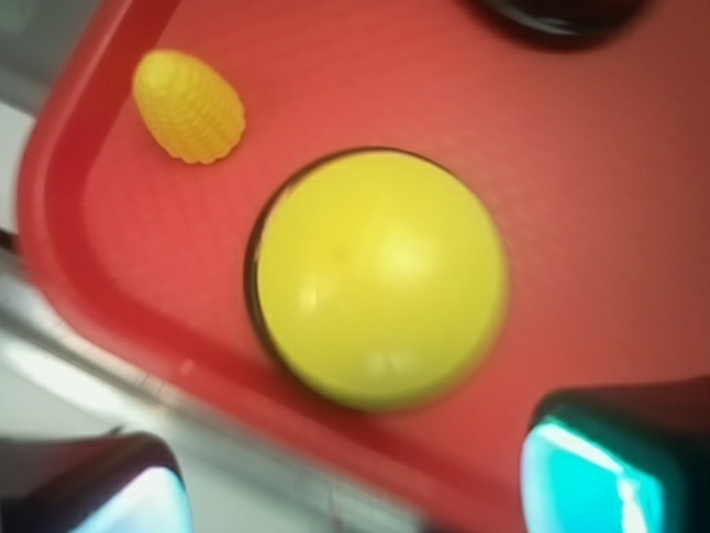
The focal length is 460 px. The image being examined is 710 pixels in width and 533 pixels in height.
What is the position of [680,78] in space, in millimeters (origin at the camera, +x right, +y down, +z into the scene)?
(127, -74, 172)

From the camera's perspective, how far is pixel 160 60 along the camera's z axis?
124 mm

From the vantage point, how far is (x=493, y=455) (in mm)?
157

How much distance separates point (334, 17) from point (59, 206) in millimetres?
116

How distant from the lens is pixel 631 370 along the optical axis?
0.531ft

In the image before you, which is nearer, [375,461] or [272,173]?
[375,461]

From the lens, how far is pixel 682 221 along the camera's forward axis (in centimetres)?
16.7

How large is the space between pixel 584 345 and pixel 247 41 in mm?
164

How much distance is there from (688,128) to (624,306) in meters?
0.075

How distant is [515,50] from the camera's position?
169 mm

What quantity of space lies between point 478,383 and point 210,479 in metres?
0.099

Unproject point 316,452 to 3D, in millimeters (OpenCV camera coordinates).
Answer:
(-12, 59, 143)

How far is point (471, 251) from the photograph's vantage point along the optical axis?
0.422ft

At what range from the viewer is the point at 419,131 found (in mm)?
166

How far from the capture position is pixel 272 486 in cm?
15.3

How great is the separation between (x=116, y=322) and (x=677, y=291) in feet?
0.654

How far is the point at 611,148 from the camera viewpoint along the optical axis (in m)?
0.168

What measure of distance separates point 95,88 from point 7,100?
0.051 m

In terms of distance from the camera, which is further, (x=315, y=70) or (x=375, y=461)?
(x=315, y=70)

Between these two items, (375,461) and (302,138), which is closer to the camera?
(375,461)

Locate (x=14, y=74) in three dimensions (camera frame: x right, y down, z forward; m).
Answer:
(-0.131, -0.075, 0.170)
